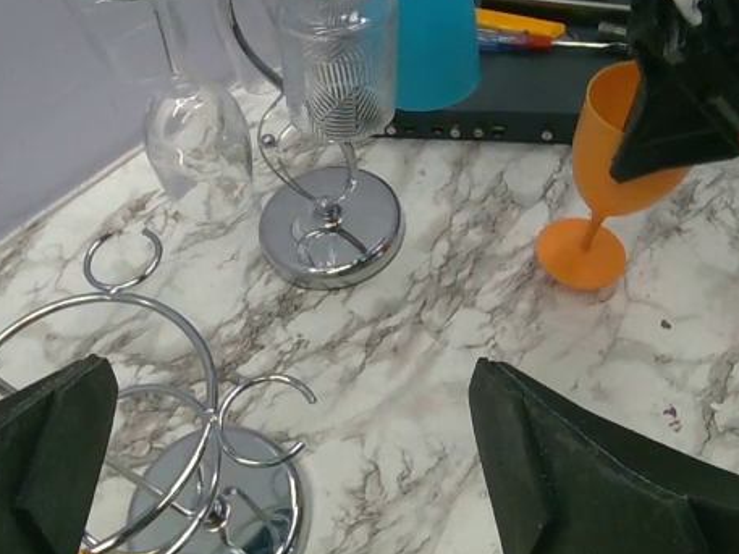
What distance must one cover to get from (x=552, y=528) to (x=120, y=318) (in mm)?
581

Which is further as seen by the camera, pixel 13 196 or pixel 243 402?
pixel 13 196

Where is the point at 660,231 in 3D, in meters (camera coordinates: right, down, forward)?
(0.266, -0.041, 0.604)

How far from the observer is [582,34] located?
69.7 centimetres

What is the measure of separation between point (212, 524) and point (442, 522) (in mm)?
173

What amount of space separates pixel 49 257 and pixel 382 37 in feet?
1.640

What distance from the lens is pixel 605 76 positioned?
0.446 meters

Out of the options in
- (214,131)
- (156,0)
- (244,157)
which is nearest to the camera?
(156,0)

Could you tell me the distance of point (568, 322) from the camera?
1.836 ft

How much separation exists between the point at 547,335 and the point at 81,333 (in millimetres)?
442

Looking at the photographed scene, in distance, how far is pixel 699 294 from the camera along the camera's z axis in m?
0.562

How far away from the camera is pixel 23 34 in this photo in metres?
0.607

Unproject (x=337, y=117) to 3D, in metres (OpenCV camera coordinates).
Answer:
(-0.019, -0.092, 0.366)

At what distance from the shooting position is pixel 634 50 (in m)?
0.341

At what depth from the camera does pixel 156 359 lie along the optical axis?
0.584 meters

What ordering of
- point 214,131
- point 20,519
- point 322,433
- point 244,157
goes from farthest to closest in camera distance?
point 322,433 → point 244,157 → point 214,131 → point 20,519

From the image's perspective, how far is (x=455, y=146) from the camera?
0.697m

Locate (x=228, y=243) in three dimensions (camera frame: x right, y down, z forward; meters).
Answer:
(-0.147, -0.035, 0.655)

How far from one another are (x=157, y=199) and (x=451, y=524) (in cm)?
46.8

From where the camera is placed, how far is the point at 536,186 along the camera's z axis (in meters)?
0.651

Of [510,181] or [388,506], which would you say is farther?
[510,181]

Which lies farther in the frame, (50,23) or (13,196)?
(13,196)

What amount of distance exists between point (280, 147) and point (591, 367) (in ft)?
1.351
